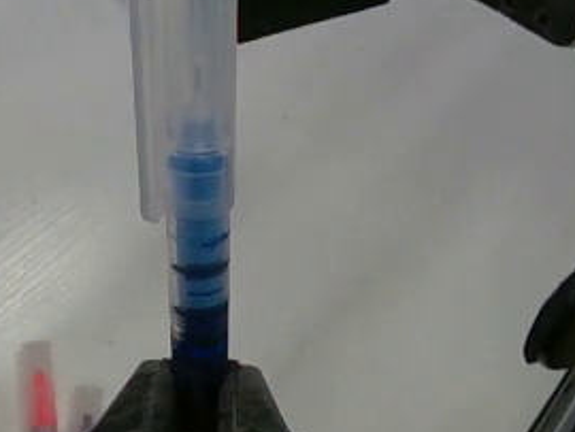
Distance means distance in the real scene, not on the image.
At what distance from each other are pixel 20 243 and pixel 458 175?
0.295 m

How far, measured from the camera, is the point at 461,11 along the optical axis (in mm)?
622

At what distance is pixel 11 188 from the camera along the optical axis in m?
0.396

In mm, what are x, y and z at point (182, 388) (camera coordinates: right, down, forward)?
(-17, 28, 135)

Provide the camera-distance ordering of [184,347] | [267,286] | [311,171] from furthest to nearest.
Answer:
[311,171], [267,286], [184,347]

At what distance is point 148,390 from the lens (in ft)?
0.395

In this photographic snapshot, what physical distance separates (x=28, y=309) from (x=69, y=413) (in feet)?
0.170

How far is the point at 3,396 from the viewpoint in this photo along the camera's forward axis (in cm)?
35.7

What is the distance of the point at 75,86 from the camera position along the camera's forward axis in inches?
17.16

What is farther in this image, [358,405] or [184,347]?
[358,405]

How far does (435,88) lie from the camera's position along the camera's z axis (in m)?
0.579

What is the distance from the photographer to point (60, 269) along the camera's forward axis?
0.394 m

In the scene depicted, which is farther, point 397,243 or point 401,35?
point 401,35

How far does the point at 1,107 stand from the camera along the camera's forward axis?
1.341ft

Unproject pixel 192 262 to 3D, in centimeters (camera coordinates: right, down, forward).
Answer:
(-1.5, 0.8, 13.3)

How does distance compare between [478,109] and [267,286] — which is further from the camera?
[478,109]

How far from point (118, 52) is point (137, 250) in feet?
0.374

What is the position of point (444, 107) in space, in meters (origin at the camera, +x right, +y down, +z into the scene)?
(0.104, -0.072, 0.575)

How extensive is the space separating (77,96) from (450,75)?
0.273 m

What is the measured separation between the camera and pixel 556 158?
0.617 m

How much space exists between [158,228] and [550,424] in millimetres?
274

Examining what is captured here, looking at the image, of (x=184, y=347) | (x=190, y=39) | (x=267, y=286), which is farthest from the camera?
(x=267, y=286)

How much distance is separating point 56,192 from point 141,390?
11.95 inches
